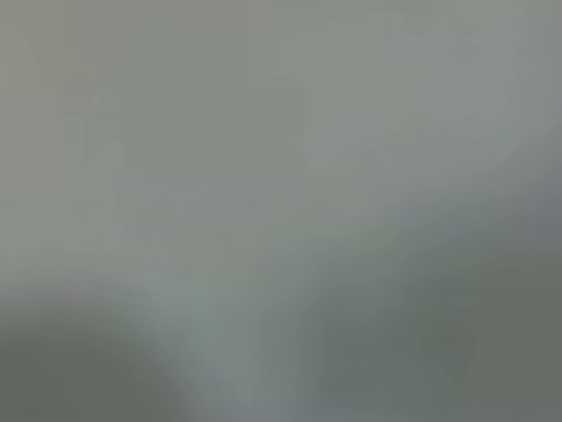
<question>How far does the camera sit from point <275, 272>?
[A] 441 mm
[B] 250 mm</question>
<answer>[B]</answer>
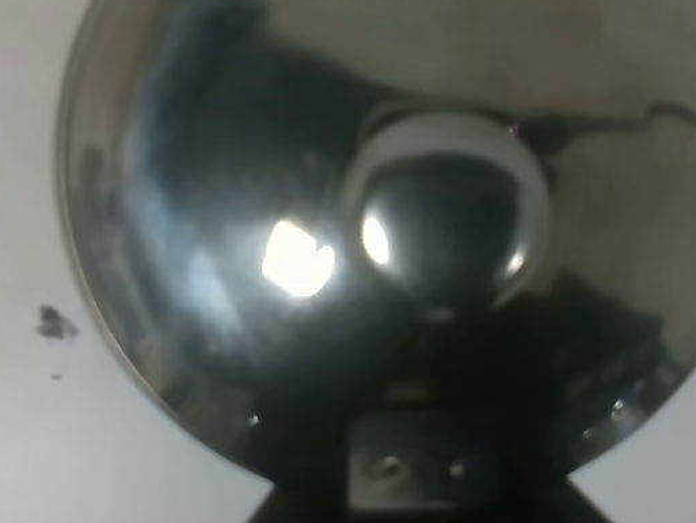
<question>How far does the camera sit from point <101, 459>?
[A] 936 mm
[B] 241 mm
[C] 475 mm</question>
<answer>[B]</answer>
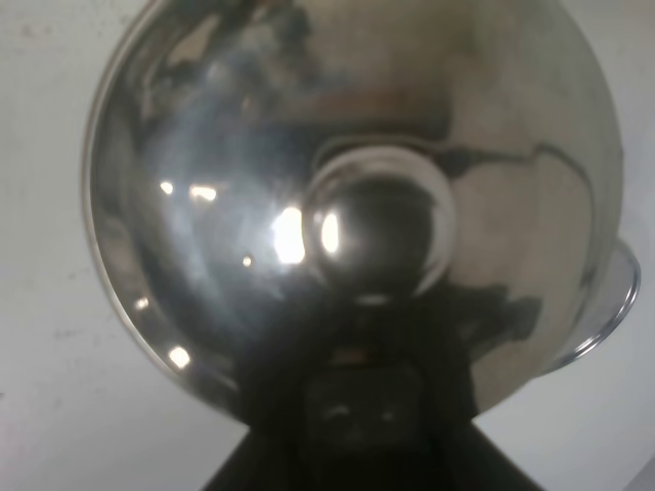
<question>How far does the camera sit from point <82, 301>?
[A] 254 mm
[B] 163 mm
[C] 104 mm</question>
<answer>[A]</answer>
